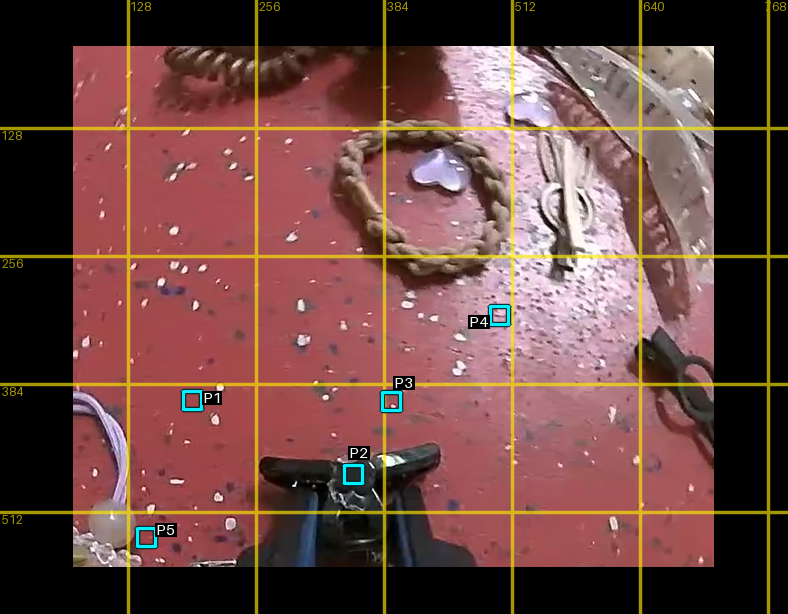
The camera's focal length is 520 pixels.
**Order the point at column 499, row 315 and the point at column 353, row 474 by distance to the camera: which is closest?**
the point at column 353, row 474

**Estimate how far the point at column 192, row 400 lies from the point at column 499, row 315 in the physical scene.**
approx. 9.1 cm

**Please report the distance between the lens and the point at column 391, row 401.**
approx. 13.7 cm

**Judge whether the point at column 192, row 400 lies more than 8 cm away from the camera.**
yes

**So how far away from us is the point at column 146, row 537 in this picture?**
approx. 11.9 cm

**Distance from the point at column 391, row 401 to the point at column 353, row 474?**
approx. 2.6 cm

